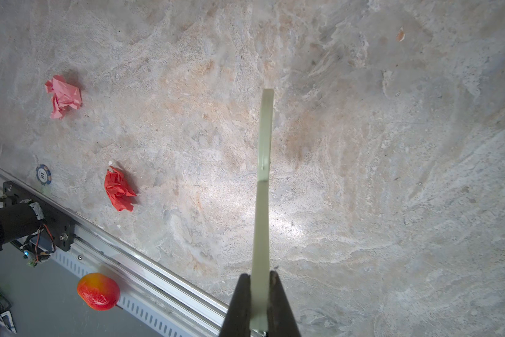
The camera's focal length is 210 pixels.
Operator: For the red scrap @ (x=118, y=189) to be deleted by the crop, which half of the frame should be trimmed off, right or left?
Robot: Left
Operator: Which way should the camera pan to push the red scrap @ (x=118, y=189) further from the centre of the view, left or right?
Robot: Right
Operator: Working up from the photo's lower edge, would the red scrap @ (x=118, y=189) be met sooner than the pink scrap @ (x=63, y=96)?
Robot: Yes
